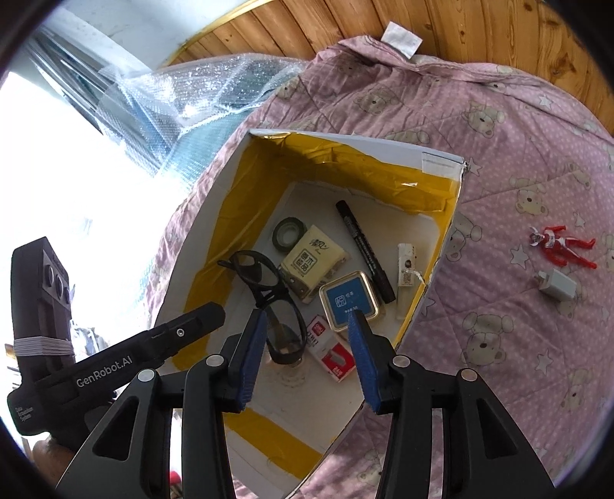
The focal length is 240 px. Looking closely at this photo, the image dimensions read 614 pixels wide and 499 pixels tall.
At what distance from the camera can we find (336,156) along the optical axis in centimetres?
21.2

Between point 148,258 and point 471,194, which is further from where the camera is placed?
point 148,258

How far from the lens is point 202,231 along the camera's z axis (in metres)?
0.24

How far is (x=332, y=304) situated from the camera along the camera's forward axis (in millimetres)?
215

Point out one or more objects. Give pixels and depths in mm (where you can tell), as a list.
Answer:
- pink bear-print quilt (499, 161)
- white charger plug (558, 286)
- cardboard box (383, 144): 161 mm
- black glasses (265, 284)

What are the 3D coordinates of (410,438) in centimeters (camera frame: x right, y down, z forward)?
(2.7, 4.7, 4.3)

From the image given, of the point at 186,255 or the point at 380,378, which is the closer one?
the point at 380,378

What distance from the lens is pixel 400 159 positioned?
170 mm

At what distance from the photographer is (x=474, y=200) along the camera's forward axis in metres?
0.22

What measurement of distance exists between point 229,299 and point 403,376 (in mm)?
278

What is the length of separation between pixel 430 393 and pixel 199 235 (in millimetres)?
249

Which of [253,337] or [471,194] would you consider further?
[471,194]

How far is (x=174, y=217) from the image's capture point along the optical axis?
0.43m

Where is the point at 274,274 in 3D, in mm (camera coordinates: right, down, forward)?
(-36, 25, 289)

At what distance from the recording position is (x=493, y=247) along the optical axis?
198 millimetres

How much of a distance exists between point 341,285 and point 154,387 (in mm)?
180

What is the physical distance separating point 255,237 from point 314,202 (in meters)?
0.09

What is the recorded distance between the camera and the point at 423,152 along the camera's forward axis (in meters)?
0.14
